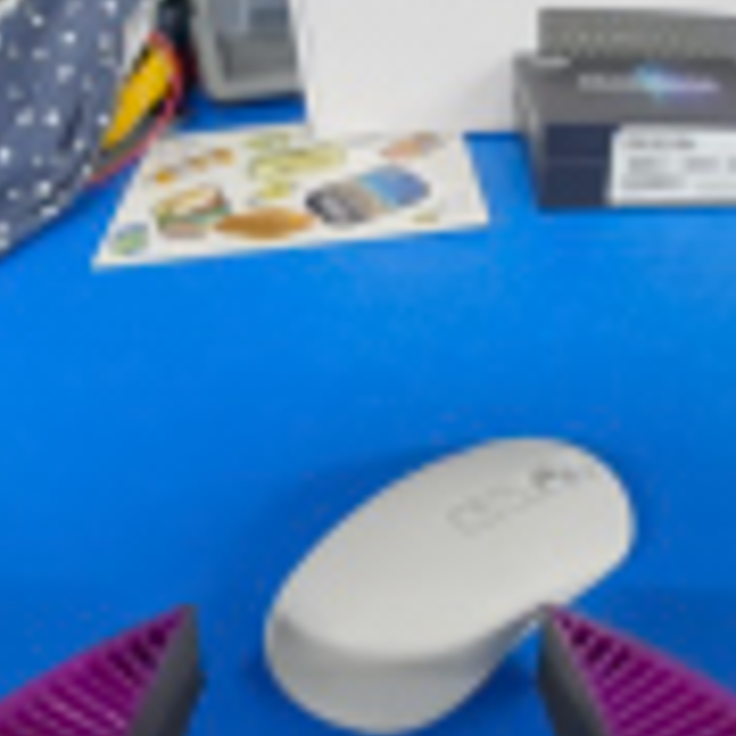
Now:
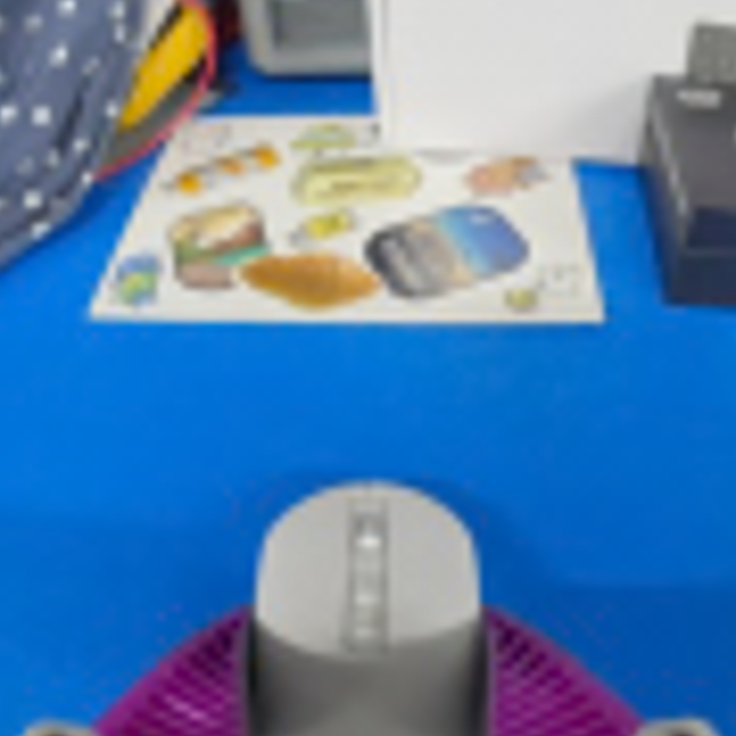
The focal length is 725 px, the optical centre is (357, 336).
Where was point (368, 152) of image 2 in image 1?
[303, 144]
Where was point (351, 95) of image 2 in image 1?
[287, 110]
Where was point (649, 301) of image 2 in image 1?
[527, 214]
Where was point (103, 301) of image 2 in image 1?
[104, 254]
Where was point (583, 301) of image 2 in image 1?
[471, 212]
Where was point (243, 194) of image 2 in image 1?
[208, 179]
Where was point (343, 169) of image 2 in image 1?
[284, 157]
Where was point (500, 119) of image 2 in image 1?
[402, 105]
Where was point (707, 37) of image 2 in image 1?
[551, 18]
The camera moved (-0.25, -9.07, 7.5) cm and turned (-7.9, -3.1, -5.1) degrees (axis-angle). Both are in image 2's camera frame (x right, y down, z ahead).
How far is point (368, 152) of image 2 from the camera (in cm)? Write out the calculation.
Same point in image 1: (303, 144)
Lens distortion: small
Corrected for the turn = (303, 144) rotated by (7.9, 3.1, 5.1) degrees = (363, 30)
Disparity in y = 30 - 152 = -122 px
Pixels from centre = 30 - 336 = -306 px
Depth = (focal length * move down - pixels from centre * move ahead) / disparity = (725 * (-9.07) - (-306) * 7.5) / (-122) = (-6575.75 - (-2295)) / (-122) = -4280.75 / (-122) = 35.1 cm
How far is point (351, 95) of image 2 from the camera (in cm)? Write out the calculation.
Same point in image 1: (287, 110)
Lens distortion: too large to triangulate
Estimated depth ≈ 38.6 cm
